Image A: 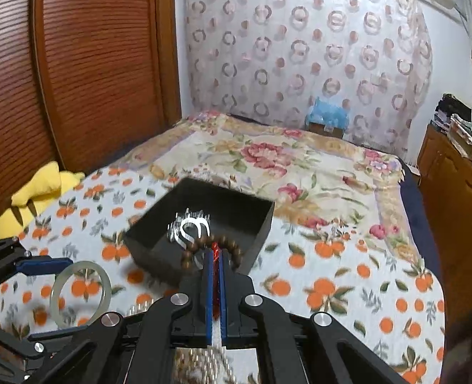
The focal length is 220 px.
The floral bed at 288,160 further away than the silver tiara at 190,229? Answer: Yes.
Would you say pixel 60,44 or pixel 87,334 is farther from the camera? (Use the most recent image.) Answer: pixel 60,44
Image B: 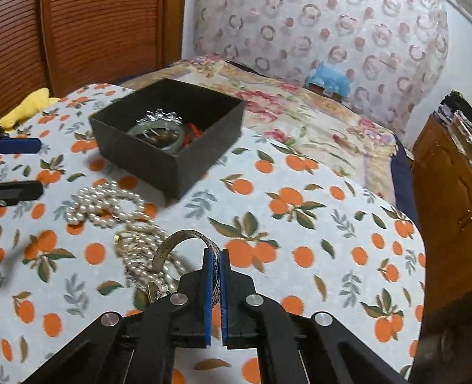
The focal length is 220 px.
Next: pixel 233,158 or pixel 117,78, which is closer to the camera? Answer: pixel 233,158
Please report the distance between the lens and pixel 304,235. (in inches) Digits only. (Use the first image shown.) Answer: 11.3
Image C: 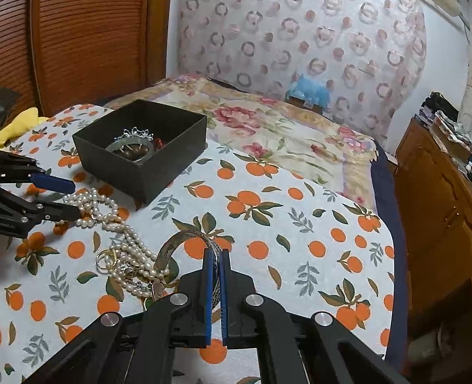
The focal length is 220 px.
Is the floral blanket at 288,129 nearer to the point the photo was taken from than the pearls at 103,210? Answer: No.
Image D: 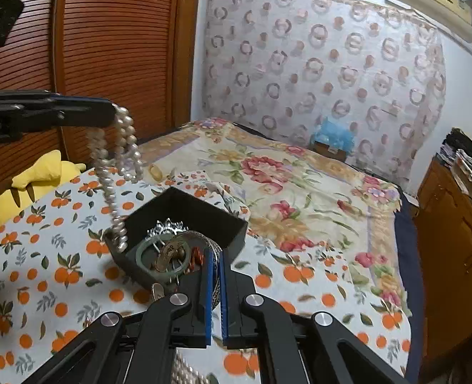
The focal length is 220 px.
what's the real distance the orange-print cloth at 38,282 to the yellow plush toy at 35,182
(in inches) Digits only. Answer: 20.1
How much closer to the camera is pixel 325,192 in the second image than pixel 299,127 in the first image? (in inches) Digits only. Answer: 67.9
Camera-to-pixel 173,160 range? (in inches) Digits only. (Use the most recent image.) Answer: 39.3
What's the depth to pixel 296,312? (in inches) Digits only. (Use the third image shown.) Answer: 6.6
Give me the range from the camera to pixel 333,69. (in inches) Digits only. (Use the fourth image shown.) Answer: 60.8
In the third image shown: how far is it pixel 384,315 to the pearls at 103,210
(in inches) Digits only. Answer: 13.0
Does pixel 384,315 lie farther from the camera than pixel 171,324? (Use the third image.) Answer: Yes.
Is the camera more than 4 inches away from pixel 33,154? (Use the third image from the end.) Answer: Yes.
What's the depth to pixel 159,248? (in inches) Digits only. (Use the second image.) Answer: 5.9
